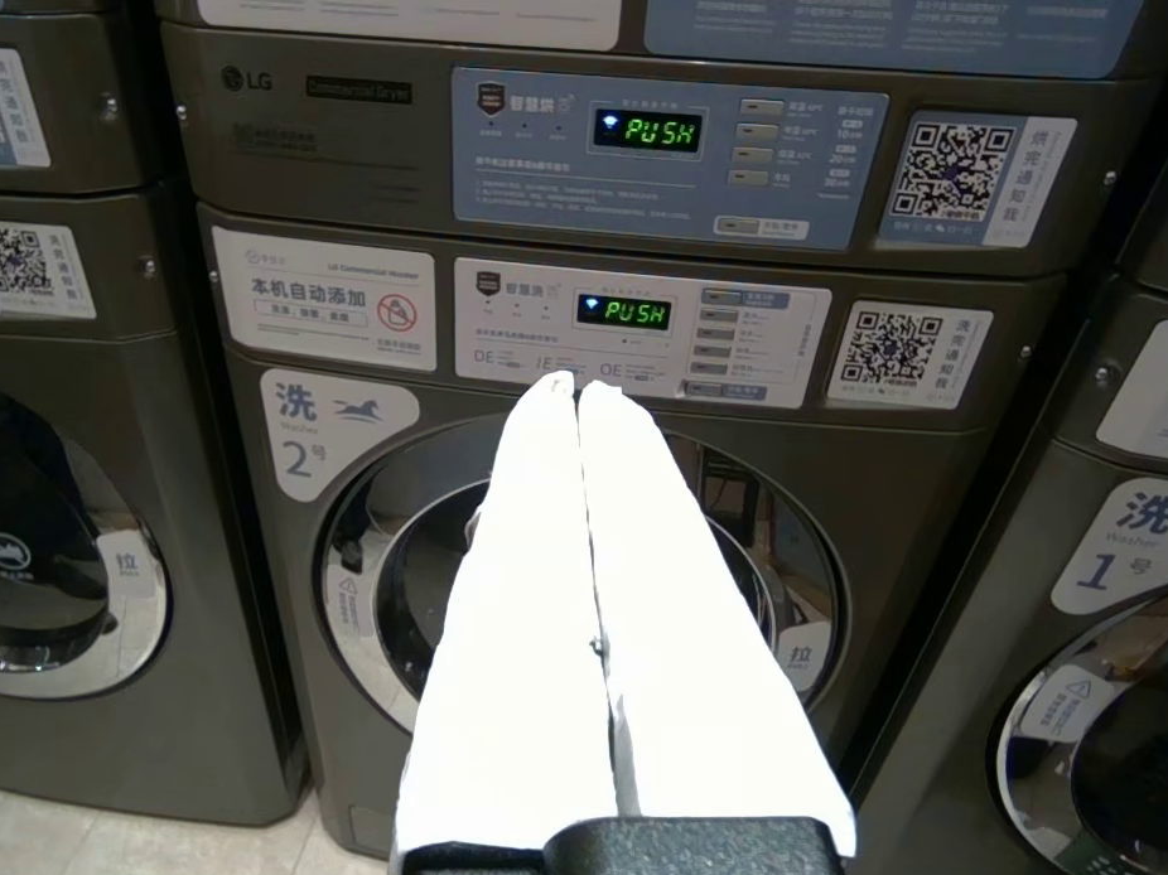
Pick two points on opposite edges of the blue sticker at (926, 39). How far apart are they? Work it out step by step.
Real span ≈ 28.2 cm
Opposite edges: (646, 39), (1127, 39)
Span in the image = 1127 − 646 = 481 px
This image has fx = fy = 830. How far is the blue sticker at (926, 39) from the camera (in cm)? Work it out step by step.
Distance = focal length × real span ÷ span in the image = 830 × 28.2 ÷ 481 = 48.7 cm
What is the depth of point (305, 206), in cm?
62.7
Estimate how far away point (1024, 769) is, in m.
0.834
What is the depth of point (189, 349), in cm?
78.5
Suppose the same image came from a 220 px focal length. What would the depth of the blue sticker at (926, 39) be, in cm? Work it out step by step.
Distance = focal length × real span ÷ span in the image = 220 × 28.2 ÷ 481 = 12.9 cm
